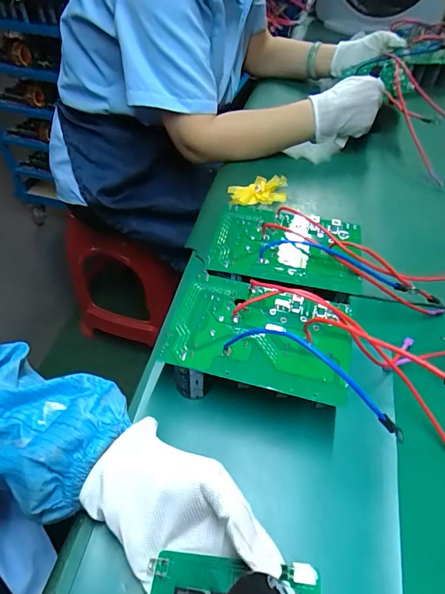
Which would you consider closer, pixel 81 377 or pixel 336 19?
pixel 81 377

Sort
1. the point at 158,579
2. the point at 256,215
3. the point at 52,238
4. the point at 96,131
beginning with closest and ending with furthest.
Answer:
the point at 158,579 < the point at 256,215 < the point at 96,131 < the point at 52,238

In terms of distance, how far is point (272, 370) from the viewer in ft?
1.066

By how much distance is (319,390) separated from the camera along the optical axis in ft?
1.025

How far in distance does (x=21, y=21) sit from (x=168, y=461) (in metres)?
1.419

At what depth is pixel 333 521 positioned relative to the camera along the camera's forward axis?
298mm

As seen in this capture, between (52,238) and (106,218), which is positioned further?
(52,238)

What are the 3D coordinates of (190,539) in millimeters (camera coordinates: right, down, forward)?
(-22, 162, 263)

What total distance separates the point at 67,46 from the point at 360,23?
1.063 meters

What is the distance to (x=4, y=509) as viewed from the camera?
40.1cm

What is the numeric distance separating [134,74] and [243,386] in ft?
1.638

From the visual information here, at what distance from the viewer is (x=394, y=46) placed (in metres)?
0.782

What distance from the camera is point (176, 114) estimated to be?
1.954 feet

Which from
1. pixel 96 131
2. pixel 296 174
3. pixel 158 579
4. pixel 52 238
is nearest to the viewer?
pixel 158 579

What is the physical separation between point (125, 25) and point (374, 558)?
2.297 ft

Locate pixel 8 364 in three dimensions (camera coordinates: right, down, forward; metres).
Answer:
(-0.175, 0.055, 0.321)

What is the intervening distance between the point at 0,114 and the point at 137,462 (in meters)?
1.549

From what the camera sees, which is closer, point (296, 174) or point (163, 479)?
point (163, 479)

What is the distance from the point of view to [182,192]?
76.8 centimetres

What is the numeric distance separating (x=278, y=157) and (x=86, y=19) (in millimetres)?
374

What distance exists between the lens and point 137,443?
0.284m

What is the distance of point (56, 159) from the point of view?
800 millimetres

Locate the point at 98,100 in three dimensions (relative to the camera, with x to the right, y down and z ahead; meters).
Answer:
(-0.220, -0.347, 0.696)
